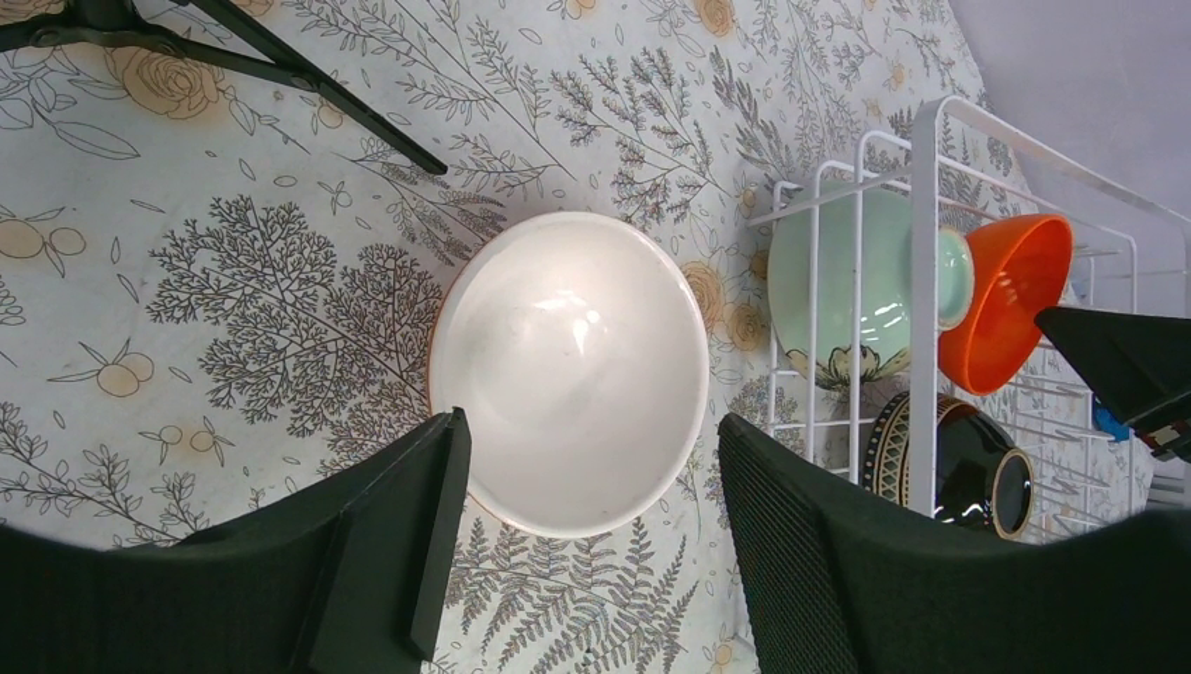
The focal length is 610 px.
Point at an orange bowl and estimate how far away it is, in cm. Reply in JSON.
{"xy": [1018, 246], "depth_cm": 32.3}
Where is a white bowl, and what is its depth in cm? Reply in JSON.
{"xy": [568, 347], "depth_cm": 27.0}
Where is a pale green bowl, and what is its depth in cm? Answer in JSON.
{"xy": [886, 207], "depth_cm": 28.9}
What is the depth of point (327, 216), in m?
0.221
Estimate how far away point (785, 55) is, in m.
0.365
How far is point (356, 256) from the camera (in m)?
0.226
